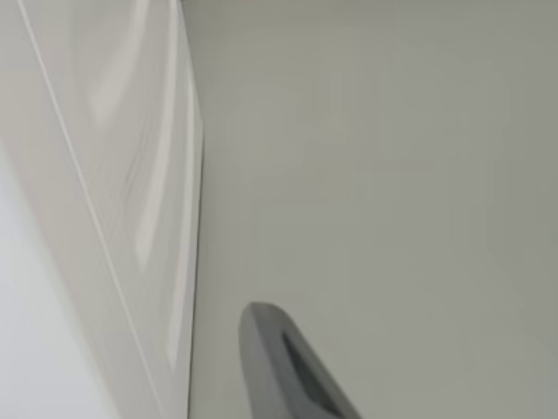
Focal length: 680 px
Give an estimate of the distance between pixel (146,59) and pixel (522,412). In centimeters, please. 31.6cm
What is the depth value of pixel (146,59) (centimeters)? 41.7cm
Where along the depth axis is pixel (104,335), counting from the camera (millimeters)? 268mm
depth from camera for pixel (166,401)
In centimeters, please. 37.9cm
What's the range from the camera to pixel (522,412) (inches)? 18.1in
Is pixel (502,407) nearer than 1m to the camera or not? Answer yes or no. yes
